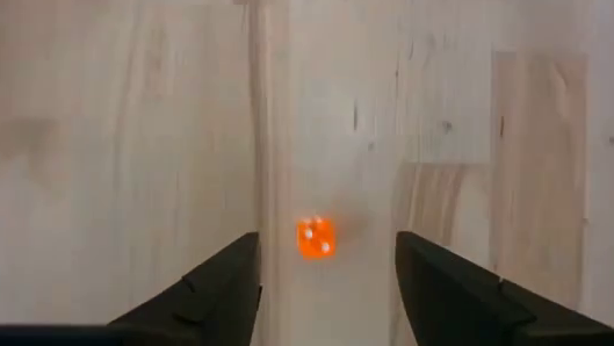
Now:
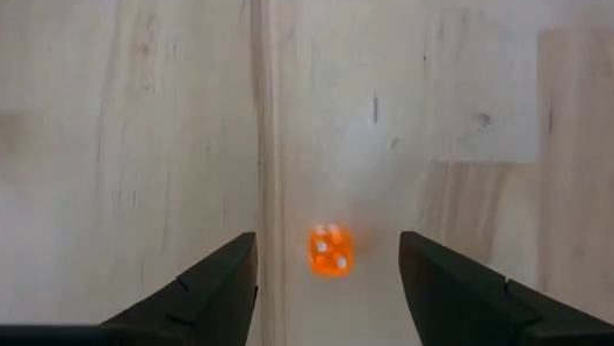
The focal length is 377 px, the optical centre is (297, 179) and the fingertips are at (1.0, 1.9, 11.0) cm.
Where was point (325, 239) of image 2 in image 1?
[311, 226]
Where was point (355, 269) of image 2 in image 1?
[338, 253]
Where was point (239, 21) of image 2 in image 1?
[239, 39]
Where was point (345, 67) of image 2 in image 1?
[329, 80]
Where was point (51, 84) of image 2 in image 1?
[73, 93]
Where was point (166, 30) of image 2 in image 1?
[176, 47]
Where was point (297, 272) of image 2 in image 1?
[288, 256]
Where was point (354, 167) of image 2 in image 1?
[336, 166]
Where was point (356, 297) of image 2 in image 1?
[339, 277]
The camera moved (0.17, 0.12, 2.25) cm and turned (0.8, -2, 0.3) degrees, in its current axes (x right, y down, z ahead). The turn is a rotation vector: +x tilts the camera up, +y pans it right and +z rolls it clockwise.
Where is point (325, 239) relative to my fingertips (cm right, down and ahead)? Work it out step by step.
Match in image 1: (311, 226)
Lens distortion: small
Without the rotation = (311, 226) rotated by (-0.8, 2, -0.3) degrees = (324, 231)
Shift in y = 231 - 239 = -8 px, too small to triangulate
Estimated depth ≈ 13.1 cm
Right of the camera = (x - centre x) × depth / focal length = (325 - 297) × 13.1 / 377 = 1.0 cm
Down from the camera = (y - centre y) × depth / focal length = (239 - 179) × 13.1 / 377 = 2.1 cm
Offset = (right, down, depth) - fingertips = (1.0, 2.1, 13.1) - (1.0, 1.9, 11.0) = (0.0, 0.2, 2.1) cm
Between the fingers? no
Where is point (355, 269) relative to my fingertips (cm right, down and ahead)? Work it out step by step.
Match in image 1: (338, 253)
Lens distortion: small
Without the rotation = (338, 253) rotated by (-0.8, 2, -0.3) degrees = (352, 259)
Shift in y = 259 - 269 = -10 px
Pixels from centre = 259 - 179 = 80 px
Depth = (focal length × move down - pixels from centre × move ahead) / shift = (377 × 0.12 - 80 × 2.25) / (-10) = (45.24 - 180) / (-10) = -134.76 / (-10) = 13.5 cm
Right of the camera = (x - centre x) × depth / focal length = (355 - 297) × 13.5 / 377 = 2.1 cm
Down from the camera = (y - centre y) × depth / focal length = (269 - 179) × 13.5 / 377 = 3.2 cm
Offset = (right, down, depth) - fingertips = (2.1, 3.2, 13.5) - (1.0, 1.9, 11.0) = (1.1, 1.3, 2.5) cm
Between the fingers? no
